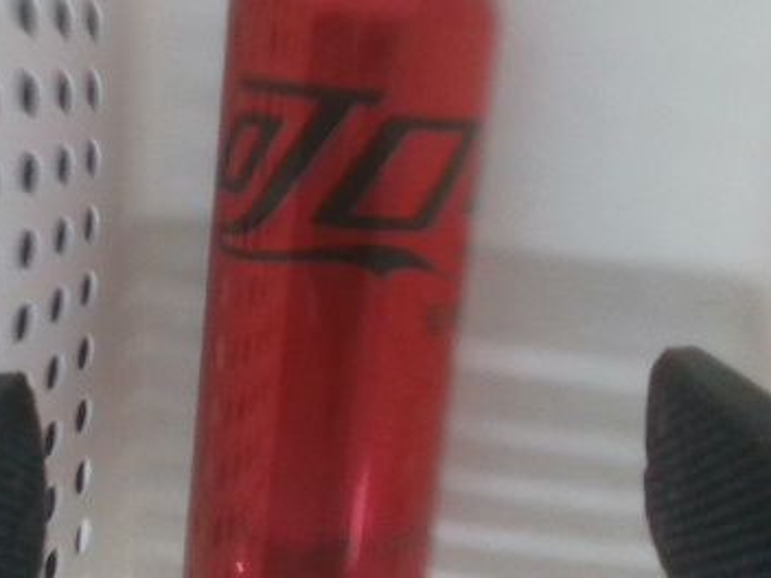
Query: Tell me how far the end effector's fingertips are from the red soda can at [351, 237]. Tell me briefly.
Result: Estimated at 2.7 in.
